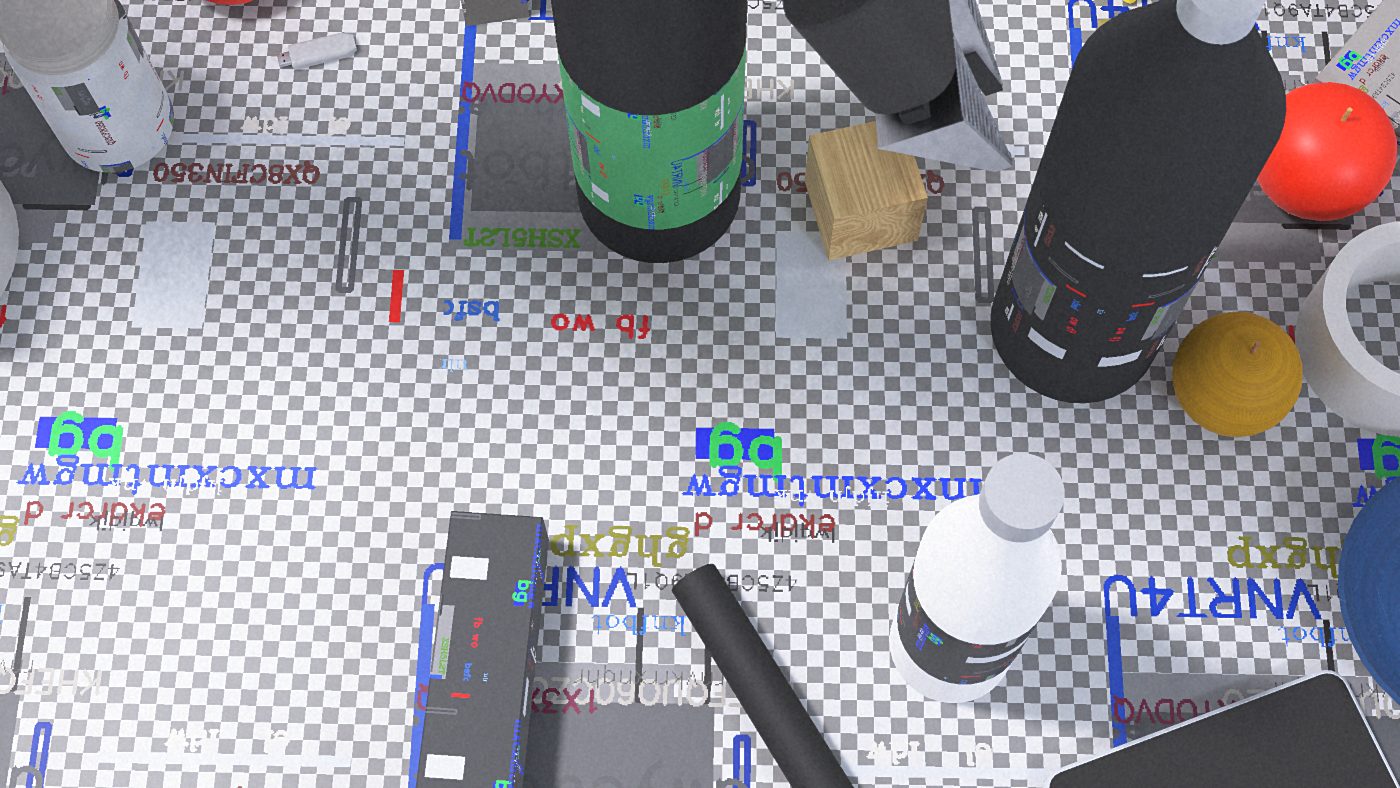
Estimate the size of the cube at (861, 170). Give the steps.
Real span ≈ 6.6 cm
Endpoints: (852, 126), (879, 248)
Span in pixels = √((879 - 852)² + (248 - 126)²) = 125 px
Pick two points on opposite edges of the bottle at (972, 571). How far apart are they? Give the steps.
Real span ≈ 5.8 cm
Endpoints: (920, 545), (1046, 608)
Span in pixels = √((1046 - 920)² + (608 - 545)²) = 141 px
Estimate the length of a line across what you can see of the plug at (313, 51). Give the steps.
Real span ≈ 4.3 cm
Endpoints: (278, 60), (354, 42)
Span in pixels = √((354 - 278)² + (60 - 42)²) = 78 px
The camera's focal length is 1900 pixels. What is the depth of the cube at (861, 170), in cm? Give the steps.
Depth = focal length × real span / span in pixels = 1900 × 6.6 / 125 = 100.3 cm
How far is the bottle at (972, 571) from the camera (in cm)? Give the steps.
Depth = focal length × real span / span in pixels = 1900 × 5.8 / 141 = 78.2 cm
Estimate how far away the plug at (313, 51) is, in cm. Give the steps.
Depth = focal length × real span / span in pixels = 1900 × 4.3 / 78 = 104.7 cm
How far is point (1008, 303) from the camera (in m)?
0.94
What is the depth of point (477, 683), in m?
0.88
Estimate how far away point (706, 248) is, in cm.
100.5
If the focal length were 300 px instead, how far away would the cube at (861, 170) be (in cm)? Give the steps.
Depth = focal length × real span / span in pixels = 300 × 6.6 / 125 = 15.8 cm
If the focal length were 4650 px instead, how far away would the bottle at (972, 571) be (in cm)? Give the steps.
Depth = focal length × real span / span in pixels = 4650 × 5.8 / 141 = 191.3 cm
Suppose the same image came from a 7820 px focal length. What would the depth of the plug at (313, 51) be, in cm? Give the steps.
Depth = focal length × real span / span in pixels = 7820 × 4.3 / 78 = 431.1 cm
